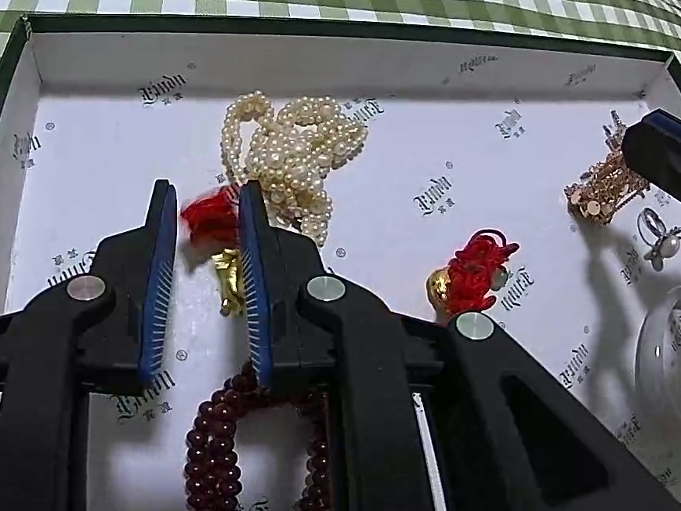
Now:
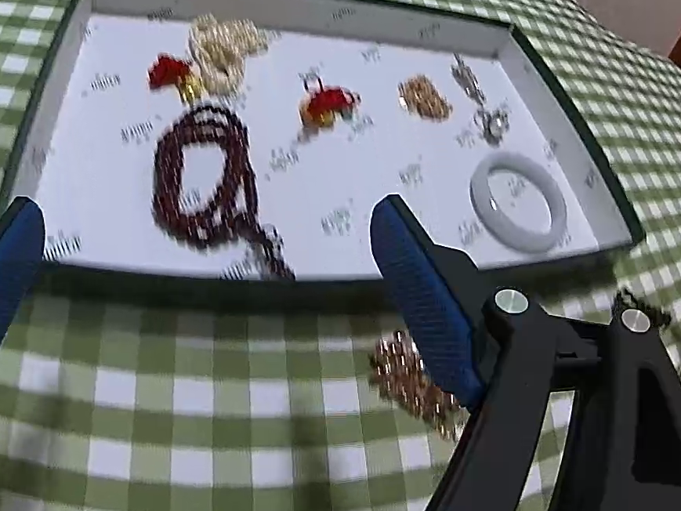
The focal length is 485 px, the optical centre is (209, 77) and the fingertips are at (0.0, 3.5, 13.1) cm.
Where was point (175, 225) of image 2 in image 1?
out of view
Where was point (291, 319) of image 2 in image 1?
out of view
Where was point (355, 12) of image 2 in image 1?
[485, 61]
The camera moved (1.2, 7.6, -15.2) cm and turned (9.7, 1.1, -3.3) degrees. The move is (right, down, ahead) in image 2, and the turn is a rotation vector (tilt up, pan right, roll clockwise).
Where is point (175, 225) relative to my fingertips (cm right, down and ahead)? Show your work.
In image 1: out of view, so can't triangulate
Depth: about 20.1 cm
Right of the camera: about -1.5 cm
Down from the camera: about 6.4 cm
Offset = (right, down, depth) - fingertips = (-1.5, 6.4, 20.1) - (0.0, 3.5, 13.1) = (-1.5, 2.9, 7.0) cm
Would closing now pinch that exact spot? no
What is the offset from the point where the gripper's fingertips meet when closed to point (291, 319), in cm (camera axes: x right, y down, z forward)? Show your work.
In image 1: out of view, so can't triangulate
Depth: about 17.9 cm
Right of the camera: about 3.4 cm
Down from the camera: about 9.9 cm
Offset = (right, down, depth) - fingertips = (3.4, 9.9, 17.9) - (0.0, 3.5, 13.1) = (3.4, 6.4, 4.8) cm
Would closing now pinch that exact spot? no
